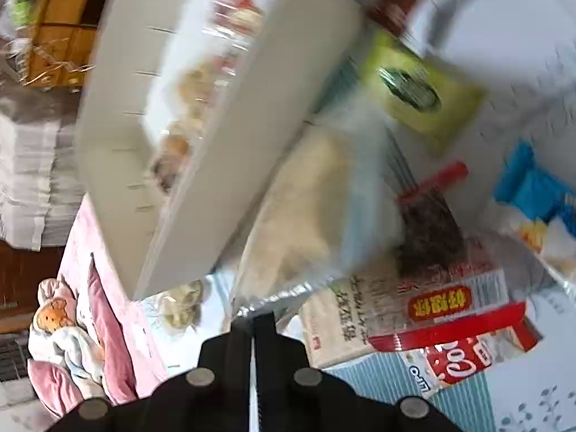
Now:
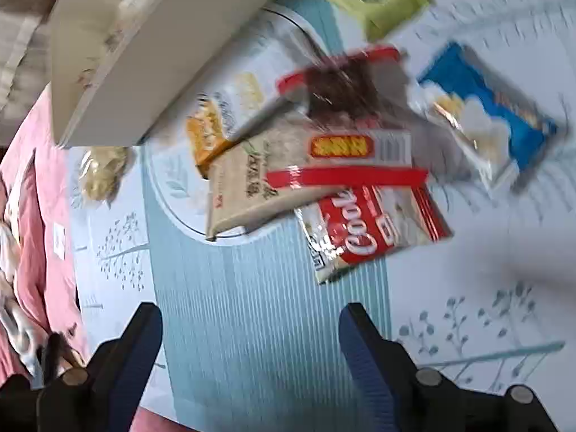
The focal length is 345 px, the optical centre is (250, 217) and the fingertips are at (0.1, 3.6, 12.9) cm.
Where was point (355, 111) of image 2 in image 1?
[445, 259]
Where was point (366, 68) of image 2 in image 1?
[444, 203]
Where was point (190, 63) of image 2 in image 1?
[242, 196]
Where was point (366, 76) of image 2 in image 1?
[447, 217]
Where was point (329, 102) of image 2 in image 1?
[417, 256]
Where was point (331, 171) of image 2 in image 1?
[434, 329]
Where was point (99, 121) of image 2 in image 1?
[169, 268]
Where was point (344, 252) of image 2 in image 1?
[446, 377]
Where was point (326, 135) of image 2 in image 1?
[423, 295]
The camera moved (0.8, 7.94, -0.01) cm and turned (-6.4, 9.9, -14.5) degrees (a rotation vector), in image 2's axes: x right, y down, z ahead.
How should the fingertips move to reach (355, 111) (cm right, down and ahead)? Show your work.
Same point in image 1: (445, 259)
Lens distortion: too large to triangulate
Depth ≈ 17.2 cm
Right of the camera ≈ 5.6 cm
Down from the camera ≈ -5.7 cm
From the fingertips = (right, down, depth) − fingertips = (5.6, -5.7, 17.2) − (0.1, 3.6, 12.9) = (5.5, -9.3, 4.3) cm
Would the fingertips close on that exact spot? no
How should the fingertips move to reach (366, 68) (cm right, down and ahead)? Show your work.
Same point in image 1: (444, 203)
Lens distortion: too large to triangulate
Depth ≈ 17.5 cm
Right of the camera ≈ 6.6 cm
Down from the camera ≈ -8.5 cm
From the fingertips = (right, down, depth) − fingertips = (6.6, -8.5, 17.5) − (0.1, 3.6, 12.9) = (6.5, -12.1, 4.6) cm
Would the fingertips close on that exact spot? no
